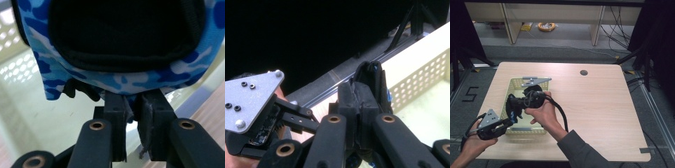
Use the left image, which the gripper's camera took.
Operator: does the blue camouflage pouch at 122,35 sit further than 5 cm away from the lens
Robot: Yes.
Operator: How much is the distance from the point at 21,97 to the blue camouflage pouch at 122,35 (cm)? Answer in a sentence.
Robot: The straight-line distance between the point at 21,97 and the blue camouflage pouch at 122,35 is 23.2 cm.
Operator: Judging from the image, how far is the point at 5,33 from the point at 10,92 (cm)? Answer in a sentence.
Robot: The Euclidean distance from the point at 5,33 to the point at 10,92 measures 9.2 cm.
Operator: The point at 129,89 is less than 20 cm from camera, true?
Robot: Yes.
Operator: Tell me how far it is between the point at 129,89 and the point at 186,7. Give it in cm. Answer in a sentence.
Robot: From the point at 129,89 to the point at 186,7 it is 4.2 cm.
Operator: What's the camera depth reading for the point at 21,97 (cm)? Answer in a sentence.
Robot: In this image, the depth of the point at 21,97 is roughly 26.1 cm.
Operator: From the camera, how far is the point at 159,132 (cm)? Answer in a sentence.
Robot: From the viewpoint of this photo, the point at 159,132 is 7.5 cm away.
